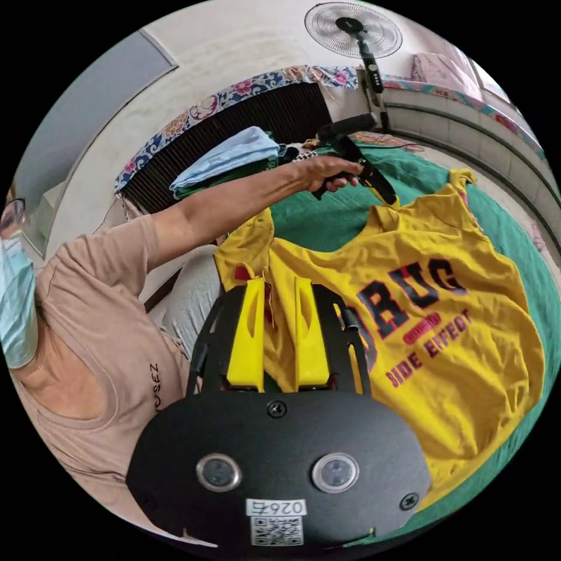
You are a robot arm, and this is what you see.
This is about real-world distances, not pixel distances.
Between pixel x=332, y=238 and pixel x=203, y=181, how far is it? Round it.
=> Roughly 69 cm
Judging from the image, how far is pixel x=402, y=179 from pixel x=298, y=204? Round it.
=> Roughly 52 cm
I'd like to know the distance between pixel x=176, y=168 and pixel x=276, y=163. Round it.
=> Roughly 97 cm
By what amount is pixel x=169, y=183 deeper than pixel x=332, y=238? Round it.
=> Roughly 55 cm
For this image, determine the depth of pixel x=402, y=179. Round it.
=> Roughly 54 cm
